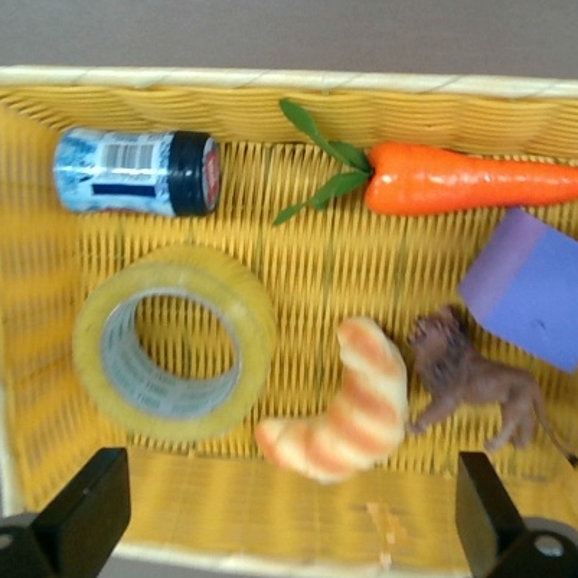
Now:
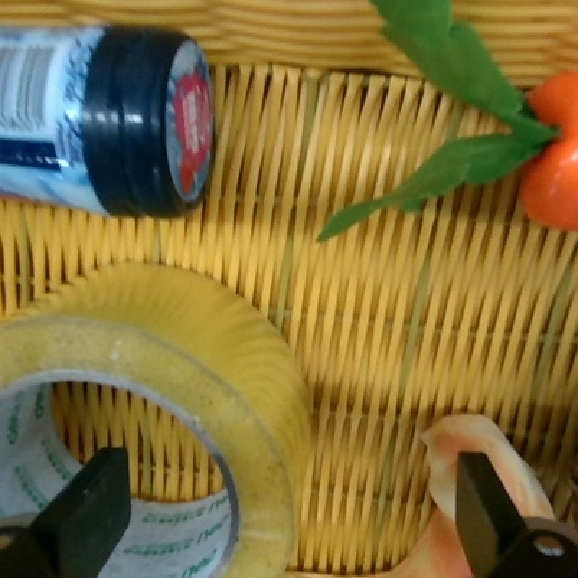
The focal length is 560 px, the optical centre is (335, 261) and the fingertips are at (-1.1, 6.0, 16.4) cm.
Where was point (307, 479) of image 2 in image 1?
[277, 360]
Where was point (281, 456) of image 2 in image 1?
[262, 331]
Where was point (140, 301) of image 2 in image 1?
[187, 259]
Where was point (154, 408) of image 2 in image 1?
[192, 320]
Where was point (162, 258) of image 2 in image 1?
[194, 240]
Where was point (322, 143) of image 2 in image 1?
[274, 178]
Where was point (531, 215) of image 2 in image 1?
[372, 208]
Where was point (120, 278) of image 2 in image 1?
[173, 250]
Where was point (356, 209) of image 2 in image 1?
[291, 209]
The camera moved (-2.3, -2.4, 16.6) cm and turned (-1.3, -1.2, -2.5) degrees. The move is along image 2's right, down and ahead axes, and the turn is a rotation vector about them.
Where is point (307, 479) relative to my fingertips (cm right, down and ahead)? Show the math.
In image 1: (277, 360)
Lens distortion: small
Without the rotation = (277, 360) rotated by (1.3, 1.2, 2.5) degrees = (285, 344)
Shift in y = 344 - 479 = -135 px
Pixels from centre = 344 - 261 = 83 px
Depth = (focal length * move down - pixels from centre * move ahead) / shift = (560 * (-2.4) - 83 * 16.6) / (-135) = (-1344 - 1377.8) / (-135) = -2721.8 / (-135) = 20.2 cm
Right of the camera = (x - centre x) * depth / focal length = (307 - 335) * 20.2 / 560 = -1.0 cm
Down from the camera = (y - centre y) * depth / focal length = (479 - 261) * 20.2 / 560 = 7.9 cm
Offset = (right, down, depth) - fingertips = (-1.0, 7.9, 20.2) - (-1.1, 6.0, 16.4) = (0.1, 1.9, 3.8) cm
Is that point where the fingertips would close? no
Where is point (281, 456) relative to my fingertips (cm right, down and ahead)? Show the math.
In image 1: (262, 331)
Lens distortion: small
Without the rotation = (262, 331) rotated by (1.3, 1.2, 2.5) degrees = (271, 315)
Shift in y = 315 - 456 = -141 px
Pixels from centre = 315 - 261 = 54 px
Depth = (focal length * move down - pixels from centre * move ahead) / shift = (560 * (-2.4) - 54 * 16.6) / (-141) = (-1344 - 896.4) / (-141) = -2240.4 / (-141) = 15.9 cm
Right of the camera = (x - centre x) * depth / focal length = (281 - 335) * 15.9 / 560 = -1.5 cm
Down from the camera = (y - centre y) * depth / focal length = (456 - 261) * 15.9 / 560 = 5.5 cm
Offset = (right, down, depth) - fingertips = (-1.5, 5.5, 15.9) - (-1.1, 6.0, 16.4) = (-0.4, -0.5, -0.5) cm
Is that point where the fingertips would close? yes
